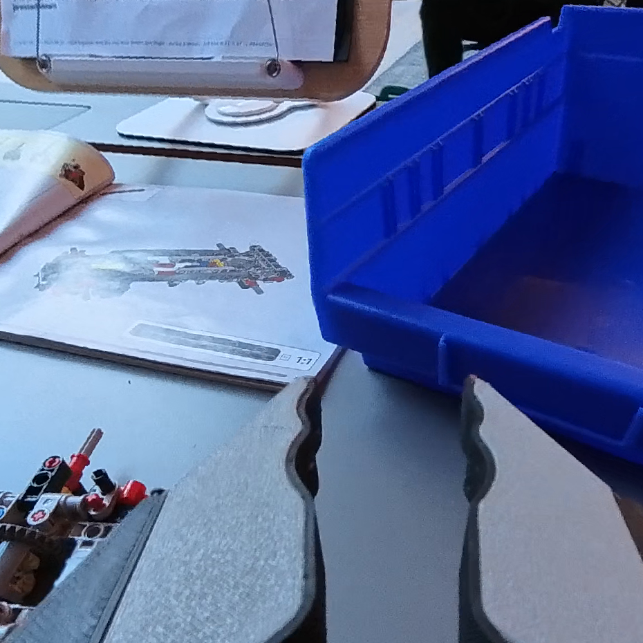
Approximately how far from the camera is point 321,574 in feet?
0.262

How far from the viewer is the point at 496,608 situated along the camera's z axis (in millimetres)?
65

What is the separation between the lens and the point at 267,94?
0.476 meters

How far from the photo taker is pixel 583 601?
0.065 m

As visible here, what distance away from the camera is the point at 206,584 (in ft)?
0.242

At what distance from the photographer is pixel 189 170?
52.7cm

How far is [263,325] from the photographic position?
0.315 m

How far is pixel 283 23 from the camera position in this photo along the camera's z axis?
463 millimetres

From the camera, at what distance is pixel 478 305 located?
12.21 inches
